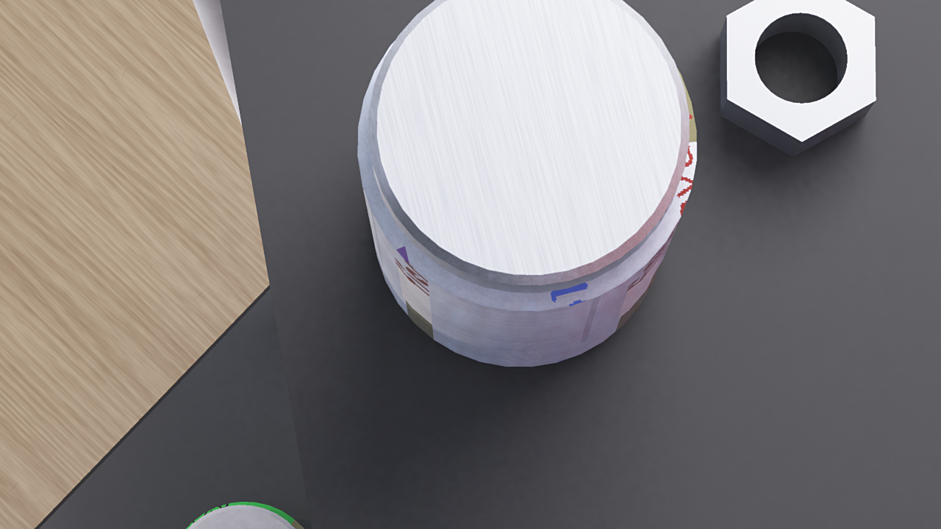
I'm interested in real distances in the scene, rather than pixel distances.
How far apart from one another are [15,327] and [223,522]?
805 millimetres

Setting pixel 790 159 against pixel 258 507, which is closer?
pixel 790 159

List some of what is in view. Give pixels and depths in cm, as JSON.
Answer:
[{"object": "nut", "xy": [778, 114], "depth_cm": 71.5}]

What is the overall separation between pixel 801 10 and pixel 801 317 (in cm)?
8.0

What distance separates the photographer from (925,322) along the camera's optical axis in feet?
2.384

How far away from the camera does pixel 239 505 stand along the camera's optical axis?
120.1cm

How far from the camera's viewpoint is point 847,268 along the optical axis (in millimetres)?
729

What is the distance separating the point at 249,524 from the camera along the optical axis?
3.932 ft

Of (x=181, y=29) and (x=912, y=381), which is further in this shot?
(x=181, y=29)

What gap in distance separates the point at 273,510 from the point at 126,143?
0.814 metres

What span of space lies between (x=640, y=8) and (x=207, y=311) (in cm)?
125.8

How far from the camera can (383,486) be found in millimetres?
720

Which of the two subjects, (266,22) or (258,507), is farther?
(258,507)

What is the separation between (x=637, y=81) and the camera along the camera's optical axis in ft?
1.990

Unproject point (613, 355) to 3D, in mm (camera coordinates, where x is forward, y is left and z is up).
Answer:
(725, -38, -24)

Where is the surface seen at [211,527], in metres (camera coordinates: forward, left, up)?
(1.198, 0.112, -0.114)

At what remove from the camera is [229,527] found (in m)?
1.198

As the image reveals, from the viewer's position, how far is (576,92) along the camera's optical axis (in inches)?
23.87
